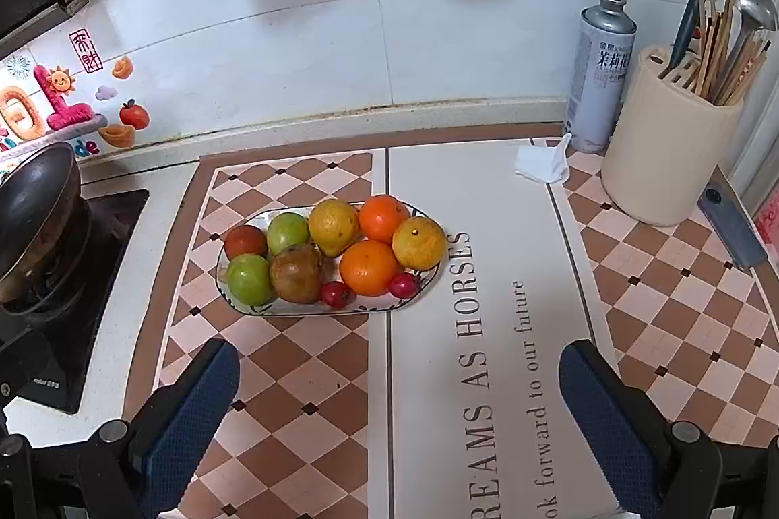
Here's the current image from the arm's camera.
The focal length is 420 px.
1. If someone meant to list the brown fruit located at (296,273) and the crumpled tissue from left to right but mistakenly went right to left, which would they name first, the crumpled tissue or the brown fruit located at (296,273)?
the crumpled tissue
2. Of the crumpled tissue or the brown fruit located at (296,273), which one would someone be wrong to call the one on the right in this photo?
the brown fruit
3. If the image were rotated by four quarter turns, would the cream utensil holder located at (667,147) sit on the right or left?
right
